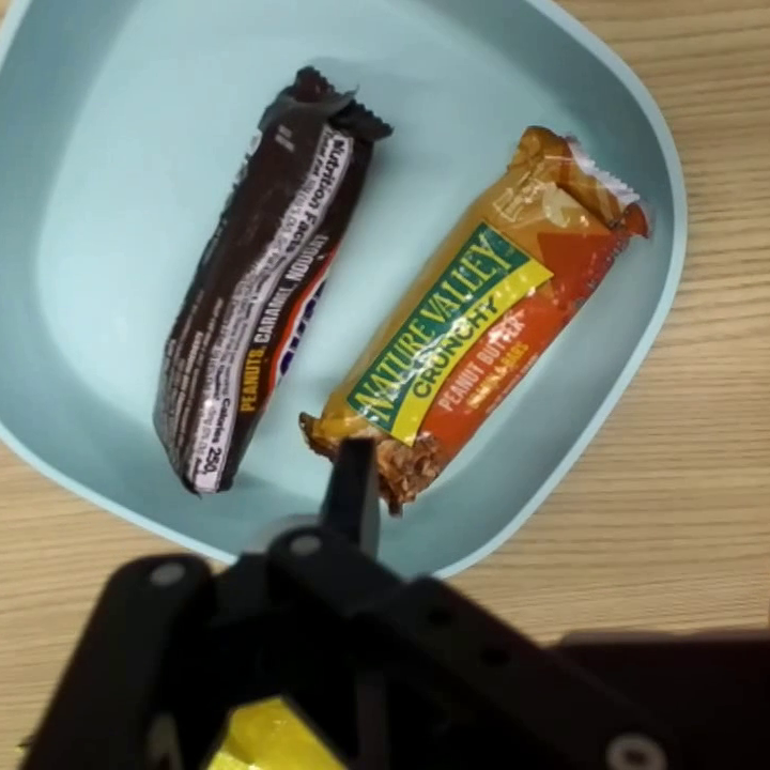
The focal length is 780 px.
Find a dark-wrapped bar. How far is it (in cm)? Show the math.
Location: (268, 289)
Endpoints: (174, 472), (340, 92)
Apparent size = √((340 - 174)² + (472 - 92)²) = 415 px
Physical size ≈ 11.9 cm
Depth = focal length · physical size / apparent size = 780 · 11.9 / 415 = 22.4 cm
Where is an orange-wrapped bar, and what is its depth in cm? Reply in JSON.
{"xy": [477, 311], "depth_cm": 21.9}
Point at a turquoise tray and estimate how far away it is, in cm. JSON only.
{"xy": [104, 235], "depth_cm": 23.6}
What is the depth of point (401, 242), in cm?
24.0
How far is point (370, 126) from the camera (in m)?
0.203
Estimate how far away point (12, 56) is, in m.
0.198
